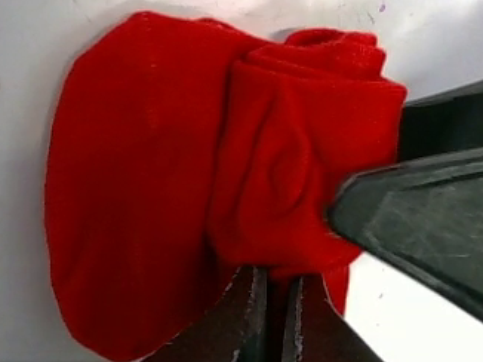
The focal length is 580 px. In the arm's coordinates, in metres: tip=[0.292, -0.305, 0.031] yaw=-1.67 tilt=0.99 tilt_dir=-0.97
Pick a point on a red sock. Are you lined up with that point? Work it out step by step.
Red sock: pixel (208, 140)
Where the gripper would land if it went straight down: (227, 245)
Error right in the picture ≈ -0.018 m
Error up in the picture ≈ 0.035 m
Picture right, in the arm's axes = (cos(yaw), sin(yaw)) = (cos(-1.67), sin(-1.67)) = (-0.099, -0.995)
Picture up, in the arm's axes = (-sin(yaw), cos(yaw)) = (0.995, -0.099)
Move = error right * picture right + error up * picture up = -0.018 * (-0.099, -0.995) + 0.035 * (0.995, -0.099) = (0.037, 0.014) m
Target = tip + move = (0.292, -0.305) + (0.037, 0.014) = (0.329, -0.291) m
Distance to move = sqrt(0.037^2 + 0.014^2) = 0.040 m
Lined up (within 0.02 m)? 0.040 >= 0.02, so no
